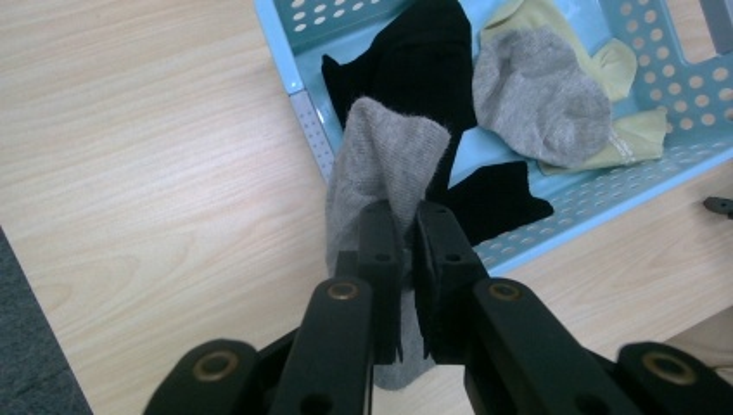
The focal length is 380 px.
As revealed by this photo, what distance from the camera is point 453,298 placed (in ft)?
0.261

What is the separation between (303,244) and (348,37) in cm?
16.4

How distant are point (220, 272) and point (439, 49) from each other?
235 millimetres

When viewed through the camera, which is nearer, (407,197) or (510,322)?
(510,322)

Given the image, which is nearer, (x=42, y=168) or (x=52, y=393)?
(x=42, y=168)

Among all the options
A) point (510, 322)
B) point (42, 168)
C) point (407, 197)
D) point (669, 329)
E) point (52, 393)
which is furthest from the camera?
point (52, 393)

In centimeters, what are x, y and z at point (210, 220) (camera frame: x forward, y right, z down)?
(27.9, -11.7, 0.9)

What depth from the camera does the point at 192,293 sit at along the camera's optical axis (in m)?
0.279

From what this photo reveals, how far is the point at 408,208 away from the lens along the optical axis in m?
0.111

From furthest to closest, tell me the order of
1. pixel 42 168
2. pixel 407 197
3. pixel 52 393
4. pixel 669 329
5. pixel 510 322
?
1. pixel 52 393
2. pixel 669 329
3. pixel 42 168
4. pixel 407 197
5. pixel 510 322

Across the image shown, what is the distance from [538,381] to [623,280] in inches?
14.15

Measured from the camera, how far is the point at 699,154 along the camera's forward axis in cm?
26.6

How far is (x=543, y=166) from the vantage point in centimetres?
31.3

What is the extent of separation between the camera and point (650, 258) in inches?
13.48

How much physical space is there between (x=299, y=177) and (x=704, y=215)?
1.231ft

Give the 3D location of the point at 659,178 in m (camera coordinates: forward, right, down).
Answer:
(0.254, 0.200, -0.020)

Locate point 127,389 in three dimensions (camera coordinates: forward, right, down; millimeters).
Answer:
(275, -177, 135)

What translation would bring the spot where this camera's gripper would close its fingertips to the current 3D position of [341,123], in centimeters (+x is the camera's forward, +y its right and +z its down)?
(16.8, -2.9, -7.1)

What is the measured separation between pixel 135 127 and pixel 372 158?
229 millimetres

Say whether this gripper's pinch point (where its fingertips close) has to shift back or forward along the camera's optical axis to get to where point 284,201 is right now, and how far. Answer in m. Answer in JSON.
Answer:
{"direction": "forward", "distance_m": 0.174}

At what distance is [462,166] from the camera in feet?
1.005

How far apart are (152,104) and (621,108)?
382 millimetres

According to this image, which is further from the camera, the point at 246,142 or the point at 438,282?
the point at 246,142

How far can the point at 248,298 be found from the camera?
0.286 m

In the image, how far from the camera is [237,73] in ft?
0.912

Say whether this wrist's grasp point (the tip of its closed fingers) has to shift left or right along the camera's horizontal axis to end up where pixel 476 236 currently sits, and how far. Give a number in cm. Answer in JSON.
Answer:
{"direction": "right", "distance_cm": 7.1}

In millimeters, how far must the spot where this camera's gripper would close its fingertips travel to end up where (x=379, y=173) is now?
20
